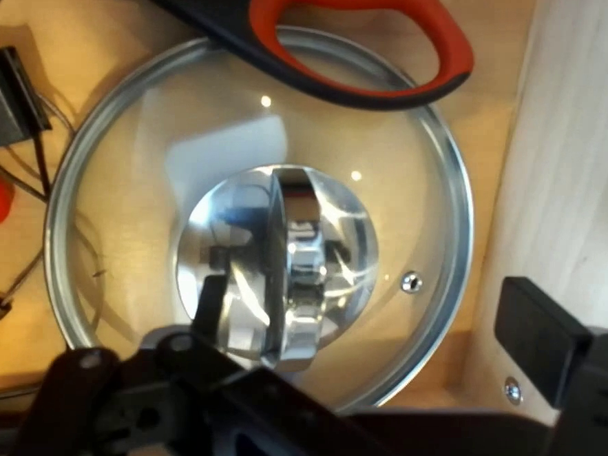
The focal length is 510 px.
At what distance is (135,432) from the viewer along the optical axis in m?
0.110

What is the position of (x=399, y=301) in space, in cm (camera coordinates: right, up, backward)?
(4.5, -3.5, -24.5)

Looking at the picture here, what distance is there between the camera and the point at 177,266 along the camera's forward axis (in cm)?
20.0

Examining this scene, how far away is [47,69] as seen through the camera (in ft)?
0.579

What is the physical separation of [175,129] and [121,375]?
0.368ft

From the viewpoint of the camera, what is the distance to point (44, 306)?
0.675 feet

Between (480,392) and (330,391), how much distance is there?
74mm

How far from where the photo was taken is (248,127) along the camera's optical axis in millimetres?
188

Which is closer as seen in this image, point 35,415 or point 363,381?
point 35,415

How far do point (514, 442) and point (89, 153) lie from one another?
0.165 meters

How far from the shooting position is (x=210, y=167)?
0.189 m

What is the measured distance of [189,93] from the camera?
0.622ft

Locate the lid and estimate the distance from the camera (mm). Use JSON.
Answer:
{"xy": [128, 192], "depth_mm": 197}

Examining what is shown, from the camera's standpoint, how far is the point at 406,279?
0.792 feet

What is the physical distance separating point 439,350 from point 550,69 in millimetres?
141

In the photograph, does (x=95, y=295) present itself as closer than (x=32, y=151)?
No

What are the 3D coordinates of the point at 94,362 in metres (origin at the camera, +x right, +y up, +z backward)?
(-0.044, -0.028, -0.102)

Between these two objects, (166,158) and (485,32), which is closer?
(166,158)
